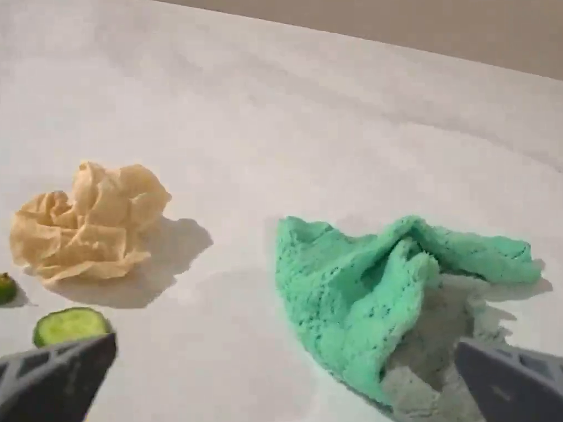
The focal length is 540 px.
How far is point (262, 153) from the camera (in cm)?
38.0
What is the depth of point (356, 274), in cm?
24.1
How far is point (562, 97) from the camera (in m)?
0.68
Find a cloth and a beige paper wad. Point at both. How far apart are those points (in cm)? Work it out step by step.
Cloth: at (368, 295), depth ~ 23.7 cm
Beige paper wad: at (87, 224), depth ~ 23.4 cm
Offset across the image ~ 12.8 cm
Depth offset = 23.7 - 23.4 = 0.3 cm
Total distance = sqrt(offset across the image**2 + depth offset**2) = sqrt(12.8**2 + 0.3**2) = 12.8 cm
